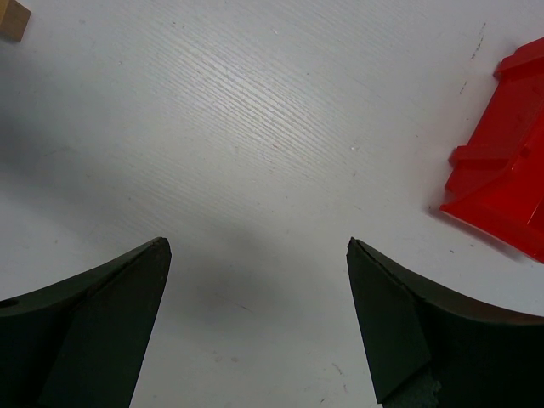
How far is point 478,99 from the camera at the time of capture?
0.307 meters

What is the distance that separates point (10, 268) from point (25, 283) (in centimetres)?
1.7

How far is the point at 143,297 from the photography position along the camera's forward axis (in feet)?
0.391

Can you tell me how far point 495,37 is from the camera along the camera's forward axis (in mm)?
301

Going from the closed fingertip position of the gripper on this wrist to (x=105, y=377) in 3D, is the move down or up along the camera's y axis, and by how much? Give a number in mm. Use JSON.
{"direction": "down", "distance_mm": 31}

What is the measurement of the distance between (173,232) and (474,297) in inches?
11.93

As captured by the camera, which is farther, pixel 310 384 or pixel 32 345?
pixel 310 384

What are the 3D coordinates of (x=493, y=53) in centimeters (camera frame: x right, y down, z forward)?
(20.4, -14.3, 30.3)

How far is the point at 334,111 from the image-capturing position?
0.294 m

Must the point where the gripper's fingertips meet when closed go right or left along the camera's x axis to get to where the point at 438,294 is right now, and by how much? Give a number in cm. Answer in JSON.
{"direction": "right", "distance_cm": 4.9}

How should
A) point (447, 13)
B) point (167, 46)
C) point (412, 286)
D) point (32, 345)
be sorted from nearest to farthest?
point (32, 345)
point (412, 286)
point (167, 46)
point (447, 13)

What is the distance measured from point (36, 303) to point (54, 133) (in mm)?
246

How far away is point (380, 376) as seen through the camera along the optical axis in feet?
0.349

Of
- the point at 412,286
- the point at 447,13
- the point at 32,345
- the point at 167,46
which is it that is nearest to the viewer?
the point at 32,345

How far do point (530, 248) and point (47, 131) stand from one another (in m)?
0.428

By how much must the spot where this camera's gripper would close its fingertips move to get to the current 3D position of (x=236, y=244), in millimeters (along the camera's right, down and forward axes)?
(-26, 15, 150)

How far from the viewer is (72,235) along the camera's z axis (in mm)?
282

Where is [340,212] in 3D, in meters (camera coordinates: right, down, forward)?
(0.063, 0.003, 0.307)

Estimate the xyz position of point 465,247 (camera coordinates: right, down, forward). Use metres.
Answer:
(0.191, 0.038, 0.326)

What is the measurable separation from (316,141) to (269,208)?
0.073 m

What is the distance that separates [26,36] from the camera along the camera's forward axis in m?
0.258

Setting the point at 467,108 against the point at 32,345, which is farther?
the point at 467,108

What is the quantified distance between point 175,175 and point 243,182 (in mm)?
58

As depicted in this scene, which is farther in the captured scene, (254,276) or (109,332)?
(254,276)

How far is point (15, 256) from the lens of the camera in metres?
0.279

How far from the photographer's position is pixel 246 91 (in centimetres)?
28.3

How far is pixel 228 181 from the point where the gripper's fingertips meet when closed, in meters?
0.151
